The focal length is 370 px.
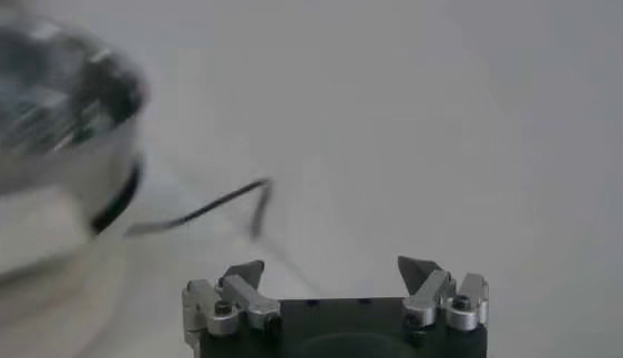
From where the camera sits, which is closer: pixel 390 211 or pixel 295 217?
pixel 390 211

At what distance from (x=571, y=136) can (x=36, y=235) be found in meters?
0.353

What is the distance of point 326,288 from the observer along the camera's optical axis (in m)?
0.480

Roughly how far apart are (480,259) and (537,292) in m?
0.053

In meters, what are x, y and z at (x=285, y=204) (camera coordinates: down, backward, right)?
(0.034, -0.489, -0.034)

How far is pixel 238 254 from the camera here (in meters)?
0.486

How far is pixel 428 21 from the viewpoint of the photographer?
320 mm

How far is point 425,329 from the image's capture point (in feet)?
0.480

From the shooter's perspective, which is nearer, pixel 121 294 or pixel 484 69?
pixel 484 69

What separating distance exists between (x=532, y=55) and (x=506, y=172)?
0.095 metres

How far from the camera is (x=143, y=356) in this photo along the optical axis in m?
0.339

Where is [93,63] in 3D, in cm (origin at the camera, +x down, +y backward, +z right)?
(-10.6, -34.3, -20.0)

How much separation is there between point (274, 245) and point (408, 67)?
0.303 metres

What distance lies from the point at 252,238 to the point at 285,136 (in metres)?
0.157

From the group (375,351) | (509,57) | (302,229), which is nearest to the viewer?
(375,351)

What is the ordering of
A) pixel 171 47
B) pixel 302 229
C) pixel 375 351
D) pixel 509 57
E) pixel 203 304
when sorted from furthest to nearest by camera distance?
pixel 171 47 → pixel 302 229 → pixel 509 57 → pixel 203 304 → pixel 375 351

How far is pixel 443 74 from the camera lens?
0.323m

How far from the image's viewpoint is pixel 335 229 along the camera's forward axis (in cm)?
44.5

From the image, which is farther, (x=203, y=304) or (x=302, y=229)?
(x=302, y=229)

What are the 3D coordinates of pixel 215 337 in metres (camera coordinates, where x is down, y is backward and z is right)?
(0.062, -0.143, -0.038)

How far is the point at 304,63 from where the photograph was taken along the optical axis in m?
0.419

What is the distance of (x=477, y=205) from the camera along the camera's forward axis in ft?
1.084

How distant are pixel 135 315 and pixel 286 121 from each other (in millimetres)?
270
